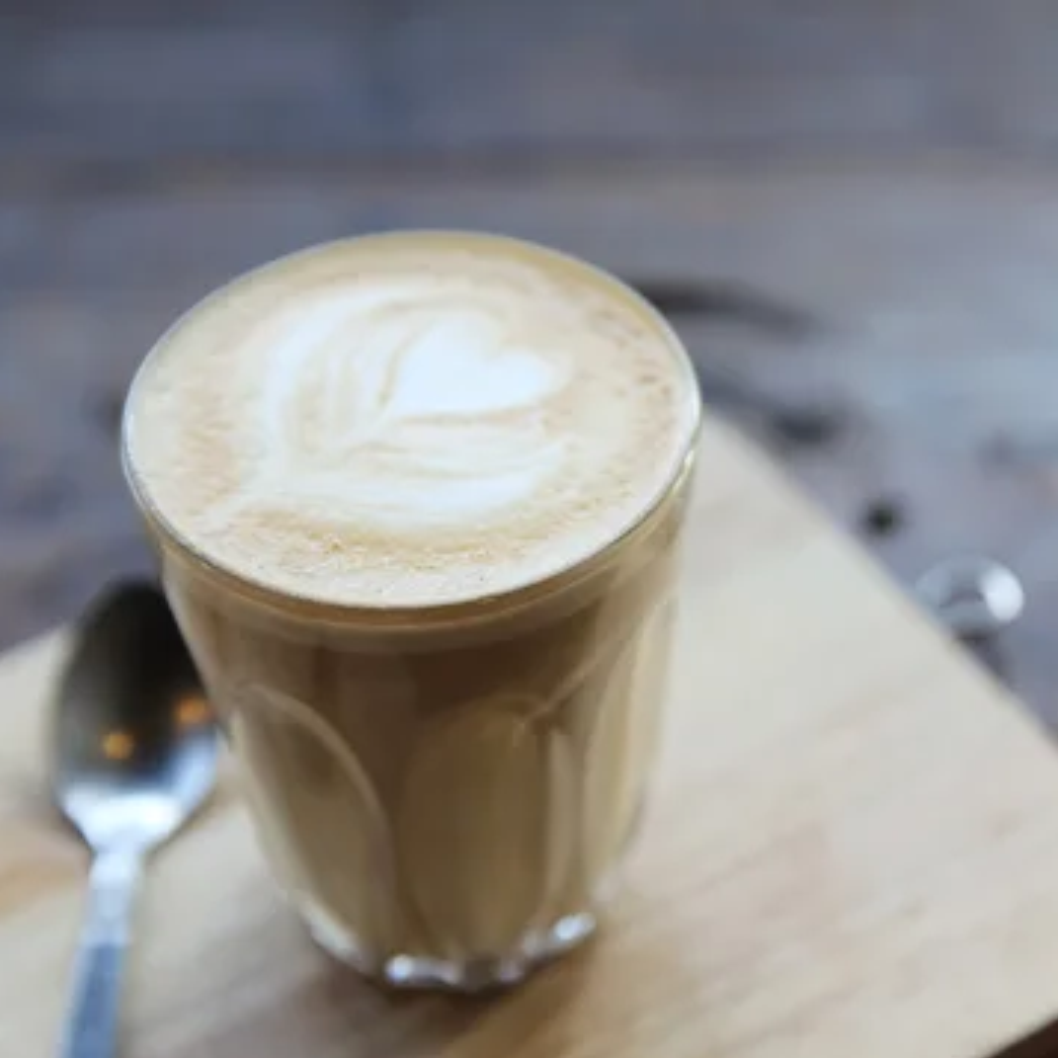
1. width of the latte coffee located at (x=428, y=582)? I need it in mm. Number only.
72
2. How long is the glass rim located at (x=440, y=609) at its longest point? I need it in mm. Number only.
75
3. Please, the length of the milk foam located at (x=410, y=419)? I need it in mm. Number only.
81
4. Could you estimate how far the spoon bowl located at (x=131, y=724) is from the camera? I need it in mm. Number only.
479
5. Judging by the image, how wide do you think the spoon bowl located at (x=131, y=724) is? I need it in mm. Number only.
26
